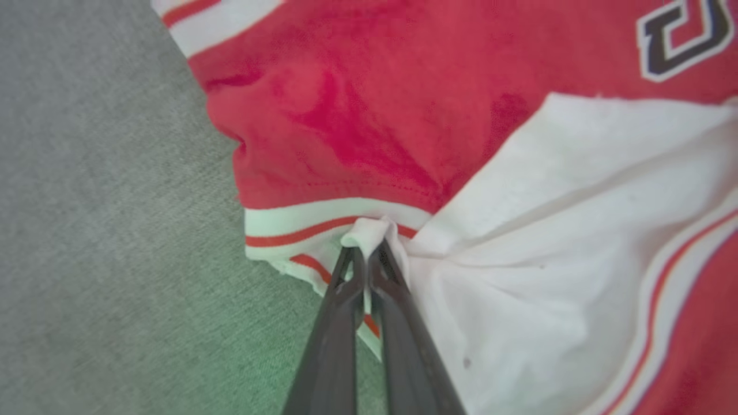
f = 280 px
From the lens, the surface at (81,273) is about 4 inches away.
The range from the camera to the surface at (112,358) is 4 inches.
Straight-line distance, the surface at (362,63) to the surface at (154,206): 4 inches.
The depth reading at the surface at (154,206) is 4 inches.
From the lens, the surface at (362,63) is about 4 inches away.
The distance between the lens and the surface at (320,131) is 4 inches.
